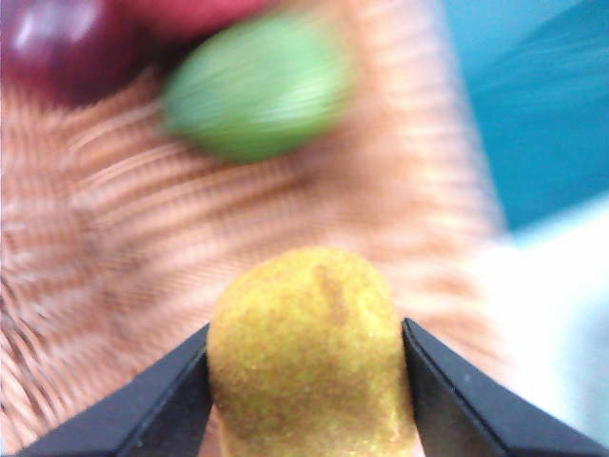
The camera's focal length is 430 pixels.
Question: Does nudging the green fruit located at (263, 88) toward the right edge of the picture mean closing in on the red apple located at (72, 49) sideways?
1) yes
2) no
Answer: 2)

Question: Suppose the golden-brown fruit leans over sideways onto the red apple. Which side of the golden-brown fruit should be propped, right or left, camera's view?
1) left
2) right
Answer: 1)

Question: At a constant speed, which of the red apple or the golden-brown fruit would the camera reach sooner if heading straight for it?
1) the red apple
2) the golden-brown fruit
Answer: 2)

Question: If a function returns true when its first argument is nearer the camera, does `check(the red apple, the golden-brown fruit)` return true?
1) no
2) yes
Answer: 1)

